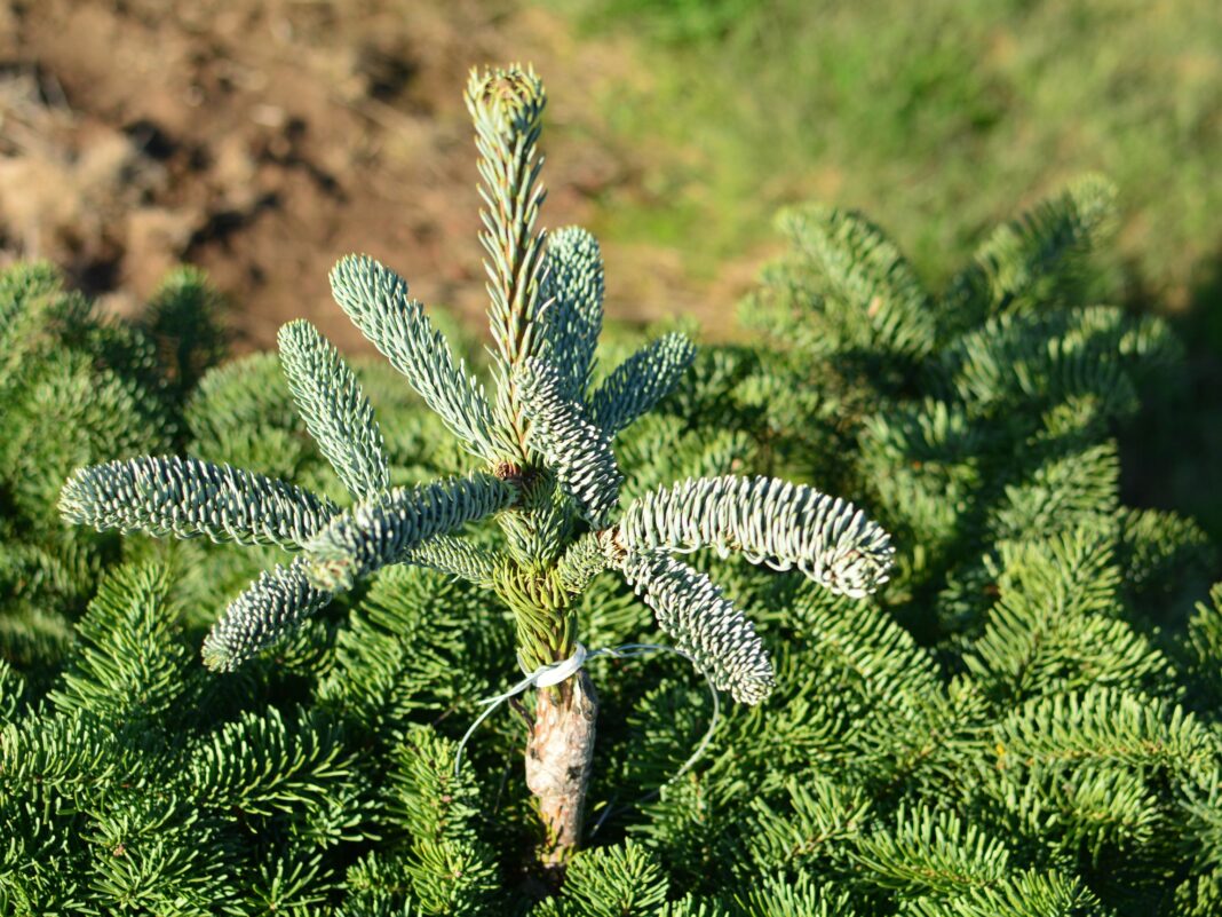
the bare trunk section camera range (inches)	22.0
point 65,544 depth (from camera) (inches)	27.0
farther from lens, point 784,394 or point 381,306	point 784,394
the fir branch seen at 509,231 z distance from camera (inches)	18.8
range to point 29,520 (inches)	27.3
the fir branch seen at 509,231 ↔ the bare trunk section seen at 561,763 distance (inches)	7.1
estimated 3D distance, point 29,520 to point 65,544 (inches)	0.8
